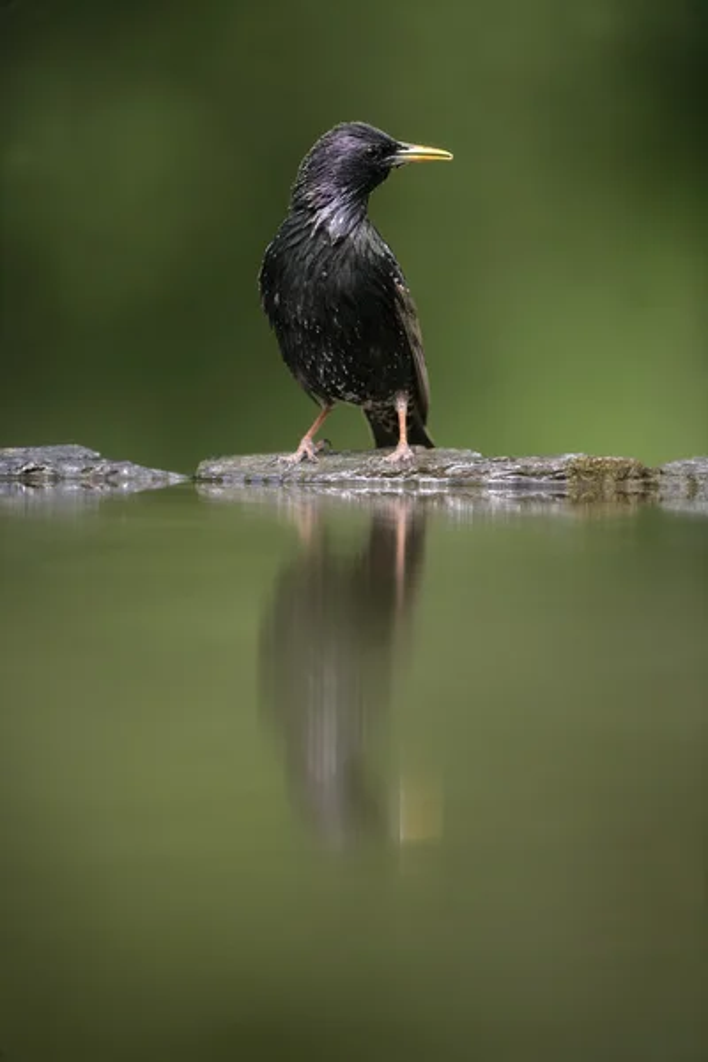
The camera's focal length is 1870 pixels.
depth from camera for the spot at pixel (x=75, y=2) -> 49.6 inches.
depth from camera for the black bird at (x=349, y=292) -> 37.4 inches.
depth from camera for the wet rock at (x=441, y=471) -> 37.1 inches.
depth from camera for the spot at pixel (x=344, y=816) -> 17.2 inches.
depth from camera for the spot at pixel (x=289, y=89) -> 49.1 inches.
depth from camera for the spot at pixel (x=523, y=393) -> 49.3 inches.
